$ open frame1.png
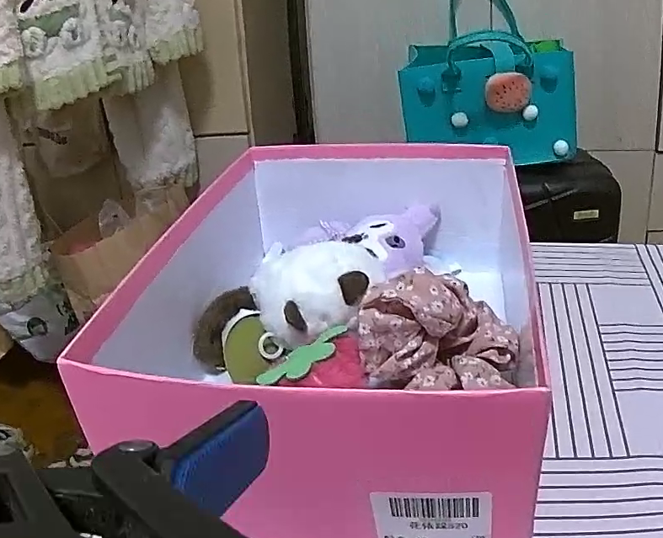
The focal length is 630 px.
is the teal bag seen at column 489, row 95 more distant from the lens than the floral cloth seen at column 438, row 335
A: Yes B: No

A

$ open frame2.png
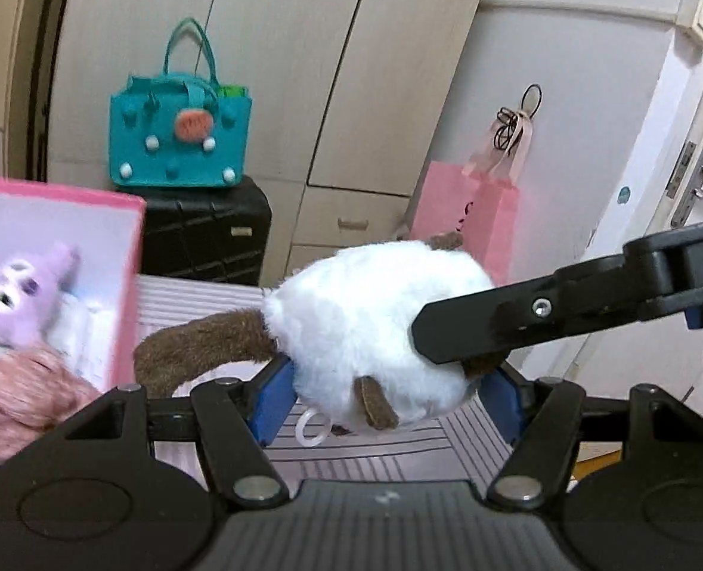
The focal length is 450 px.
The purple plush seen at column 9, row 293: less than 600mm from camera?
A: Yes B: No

A

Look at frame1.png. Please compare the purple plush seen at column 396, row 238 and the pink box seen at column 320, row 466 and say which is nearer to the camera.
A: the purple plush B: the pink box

B

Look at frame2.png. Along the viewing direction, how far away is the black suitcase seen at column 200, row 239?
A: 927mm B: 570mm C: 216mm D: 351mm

A

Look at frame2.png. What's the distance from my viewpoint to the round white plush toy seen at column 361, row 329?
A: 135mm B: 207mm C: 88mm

A

